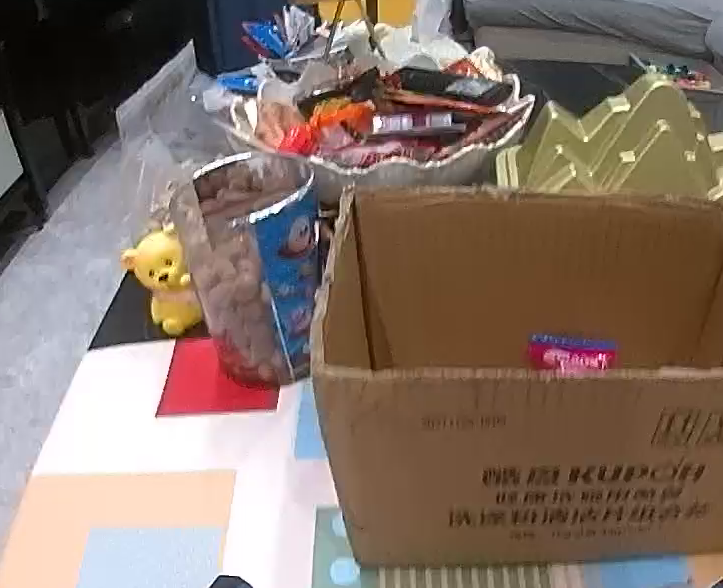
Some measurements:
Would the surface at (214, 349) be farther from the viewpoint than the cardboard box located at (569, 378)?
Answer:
Yes.
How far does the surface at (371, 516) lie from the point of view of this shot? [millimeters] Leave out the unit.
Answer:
276
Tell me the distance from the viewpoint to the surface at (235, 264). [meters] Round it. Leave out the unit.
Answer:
0.38
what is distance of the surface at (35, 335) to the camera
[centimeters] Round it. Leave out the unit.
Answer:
124
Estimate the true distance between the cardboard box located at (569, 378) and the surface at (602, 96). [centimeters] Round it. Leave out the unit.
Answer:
78
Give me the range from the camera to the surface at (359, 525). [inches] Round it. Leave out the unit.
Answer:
11
